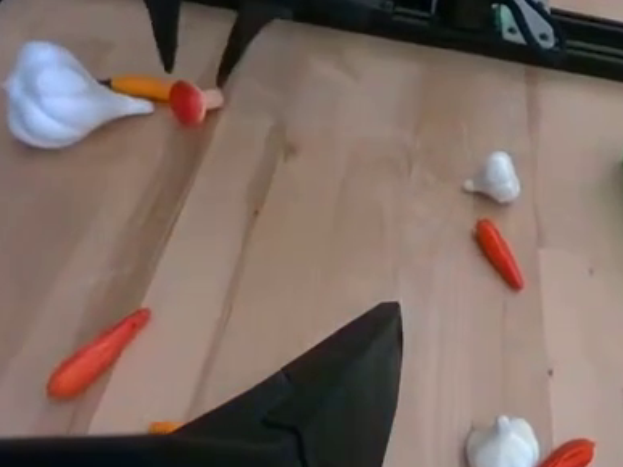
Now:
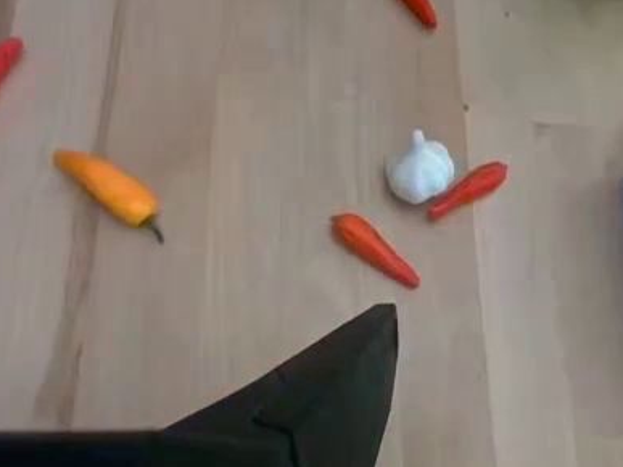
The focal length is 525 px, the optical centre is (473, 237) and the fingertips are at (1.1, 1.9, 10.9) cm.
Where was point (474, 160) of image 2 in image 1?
[558, 435]
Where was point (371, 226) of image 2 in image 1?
out of view
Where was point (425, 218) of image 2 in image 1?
out of view
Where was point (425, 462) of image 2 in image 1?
out of view
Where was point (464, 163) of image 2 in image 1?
[548, 439]
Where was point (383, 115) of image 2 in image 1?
[465, 382]
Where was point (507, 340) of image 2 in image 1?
out of view
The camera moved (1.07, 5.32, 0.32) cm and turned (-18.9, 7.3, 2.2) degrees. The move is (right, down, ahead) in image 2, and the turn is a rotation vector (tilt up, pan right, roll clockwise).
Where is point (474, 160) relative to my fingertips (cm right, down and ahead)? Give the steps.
Same point in image 1: (558, 435)
Lens distortion: small
With the camera's turn undone = (558, 435) rotated by (18.9, -7.3, -2.2) degrees = (490, 250)
Parallax in y = 250 - 160 = 90 px
Pixels from centre = 250 - 237 = 13 px
Depth = (focal length × move down - pixels from centre × move ahead) / parallax = (525 × 5.32 - 13 × 0.32) / 90 = (2793 - 4.16) / 90 = 2788.84 / 90 = 31.0 cm
Right of the camera = (x - centre x) × depth / focal length = (474 - 473) × 31.0 / 525 = 0.1 cm
Down from the camera = (y - centre y) × depth / focal length = (160 - 237) × 31.0 / 525 = -4.5 cm
Offset = (right, down, depth) - fingertips = (0.1, -4.5, 31.0) - (1.1, 1.9, 10.9) = (-1.0, -6.4, 20.1) cm
Would the fingertips close on that exact spot? no
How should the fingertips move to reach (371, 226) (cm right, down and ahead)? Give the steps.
Same point in image 1: out of view, so can't triangulate
Depth by eye ≈ 27.4 cm
Right of the camera = (x - centre x) × depth / focal length = (371 - 473) × 27.4 / 525 = -5.3 cm
Down from the camera = (y - centre y) × depth / focal length = (226 - 237) × 27.4 / 525 = -0.6 cm
Offset = (right, down, depth) - fingertips = (-5.3, -0.6, 27.4) - (1.1, 1.9, 10.9) = (-6.4, -2.5, 16.5) cm
Would the fingertips close on that exact spot? no
